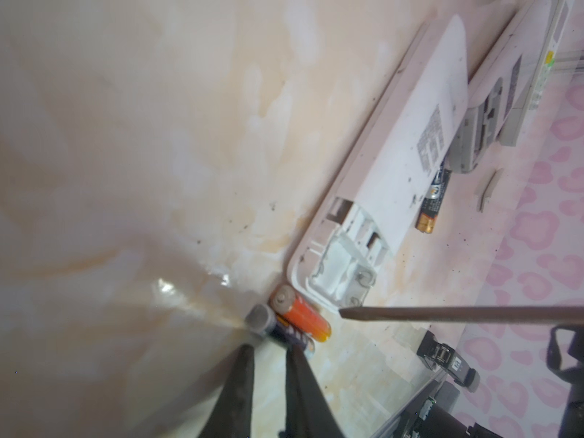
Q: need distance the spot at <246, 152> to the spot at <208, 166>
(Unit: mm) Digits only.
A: 12
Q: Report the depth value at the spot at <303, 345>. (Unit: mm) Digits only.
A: 104
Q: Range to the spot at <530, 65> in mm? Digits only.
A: 205
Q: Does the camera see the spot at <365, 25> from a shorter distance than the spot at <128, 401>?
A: Nope
